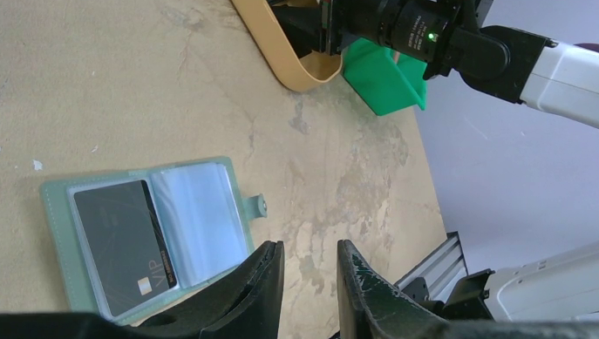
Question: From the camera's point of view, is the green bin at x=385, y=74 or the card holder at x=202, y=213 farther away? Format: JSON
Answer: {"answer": "green bin"}

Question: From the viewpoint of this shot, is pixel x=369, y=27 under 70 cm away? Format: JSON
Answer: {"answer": true}

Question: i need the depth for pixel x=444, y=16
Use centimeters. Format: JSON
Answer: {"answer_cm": 33.8}

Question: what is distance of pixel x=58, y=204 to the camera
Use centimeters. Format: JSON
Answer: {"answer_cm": 24.8}

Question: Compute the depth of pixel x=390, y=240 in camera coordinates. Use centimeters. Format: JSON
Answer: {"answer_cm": 55.5}

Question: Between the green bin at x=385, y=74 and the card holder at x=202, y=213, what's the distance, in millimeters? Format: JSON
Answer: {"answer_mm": 336}

